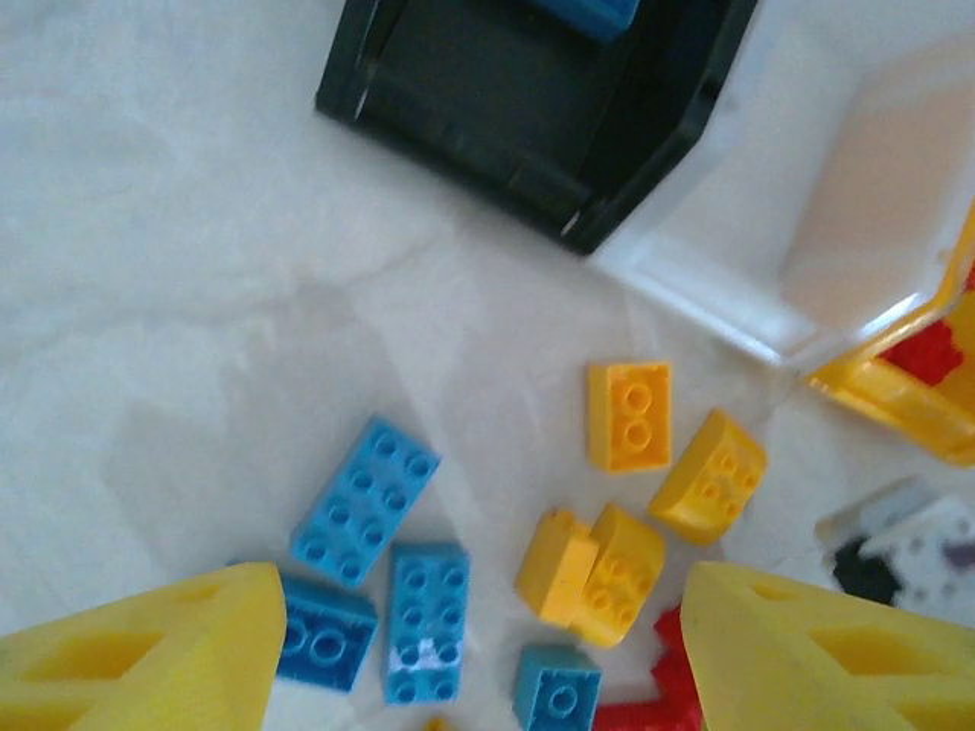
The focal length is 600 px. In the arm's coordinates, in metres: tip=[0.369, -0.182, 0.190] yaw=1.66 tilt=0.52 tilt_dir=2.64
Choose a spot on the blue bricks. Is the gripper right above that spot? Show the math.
Blue bricks: at (361, 498)
Going straight down, the gripper lands at: (364, 447)
Offset right in the image ≈ -0.002 m
Offset up in the image ≈ -0.021 m
Image right, in the arm's axes = (cos(yaw), sin(yaw)) = (cos(1.66), sin(1.66)) = (-0.089, 0.996)
Image up, in the arm's axes = (-sin(yaw), cos(yaw)) = (-0.996, -0.089)
Move = offset right × image right + offset up × image up = -0.002 × (-0.089, 0.996) + (-0.021) × (-0.996, -0.089) = (0.021, 0.000) m
New position = tip + move = (0.369, -0.182) + (0.021, 0.000) = (0.390, -0.182) m
Distance to move = √(0.021² + 0.000²) = 0.021 m
Lined up (within 0.02 m)? 0.021 ≥ 0.02, so no
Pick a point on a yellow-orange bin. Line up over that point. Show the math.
Yellow-orange bin: at (898, 404)
Going straight down, the gripper lands at: (364, 447)
Offset right in the image ≈ 0.251 m
Offset up in the image ≈ 0.010 m
Image right, in the arm's axes = (cos(yaw), sin(yaw)) = (cos(1.66), sin(1.66)) = (-0.089, 0.996)
Image up, in the arm's axes = (-sin(yaw), cos(yaw)) = (-0.996, -0.089)
Move = offset right × image right + offset up × image up = 0.251 × (-0.089, 0.996) + 0.010 × (-0.996, -0.089) = (-0.032, 0.249) m
New position = tip + move = (0.369, -0.182) + (-0.032, 0.249) = (0.337, 0.067) m
Distance to move = √((-0.032)² + 0.249²) = 0.251 m
Lined up to begin with (within 0.02 m)? 0.251 ≥ 0.02, so no
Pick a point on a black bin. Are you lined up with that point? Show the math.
Black bin: at (501, 121)
Going straight down, the gripper lands at: (364, 447)
Offset right in the image ≈ 0.061 m
Offset up in the image ≈ 0.137 m
Image right, in the arm's axes = (cos(yaw), sin(yaw)) = (cos(1.66), sin(1.66)) = (-0.089, 0.996)
Image up, in the arm's axes = (-sin(yaw), cos(yaw)) = (-0.996, -0.089)
Move = offset right × image right + offset up × image up = 0.061 × (-0.089, 0.996) + 0.137 × (-0.996, -0.089) = (-0.142, 0.049) m
New position = tip + move = (0.369, -0.182) + (-0.142, 0.049) = (0.227, -0.133) m
Distance to move = √((-0.142)² + 0.049²) = 0.150 m
Lined up (within 0.02 m)? 0.150 ≥ 0.02, so no
